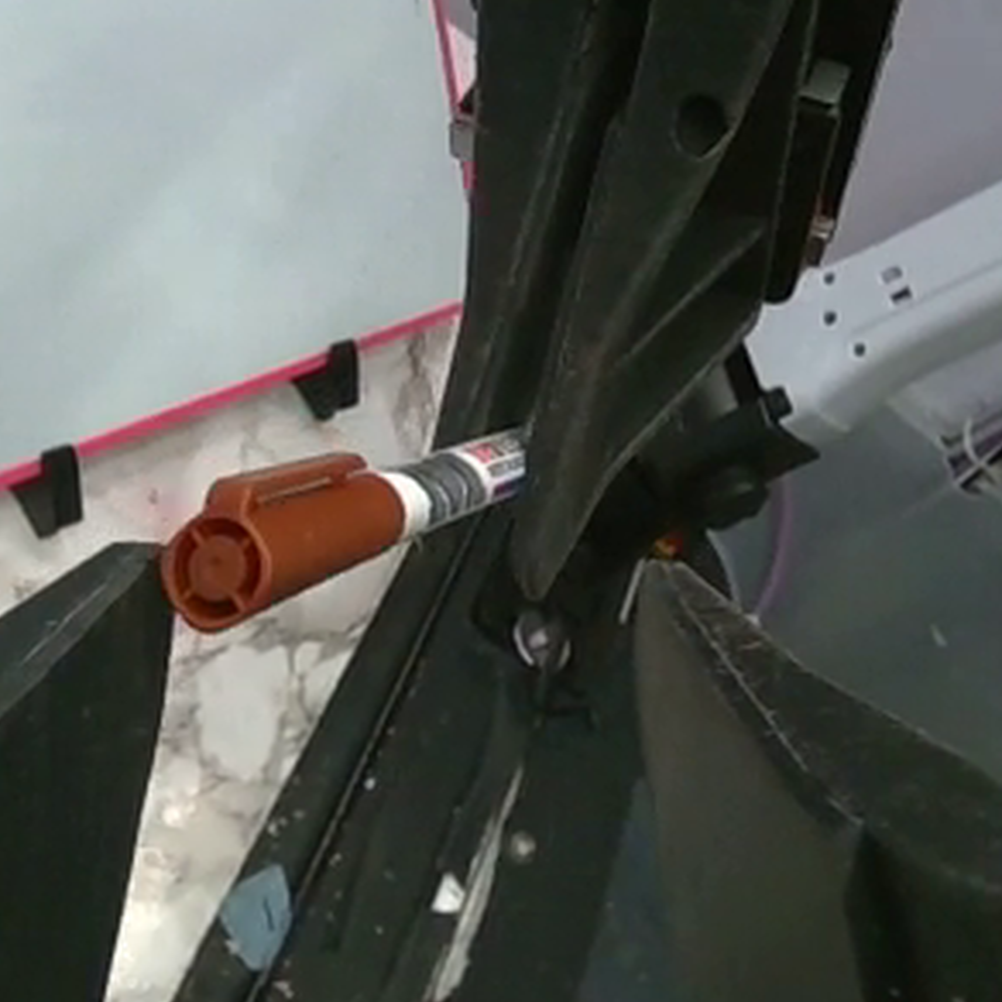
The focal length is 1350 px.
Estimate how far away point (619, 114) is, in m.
0.212
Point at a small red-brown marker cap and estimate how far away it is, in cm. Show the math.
Pixel: (279, 530)
Endpoints: (248, 474), (304, 588)
Span in pixels = √((304 − 248)² + (588 − 474)²) = 127 px
Real span ≈ 1.3 cm
Depth = focal length × real span / span in pixels = 1350 × 1.3 / 127 = 13.8 cm
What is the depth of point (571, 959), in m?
0.559
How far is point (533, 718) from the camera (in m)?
0.608
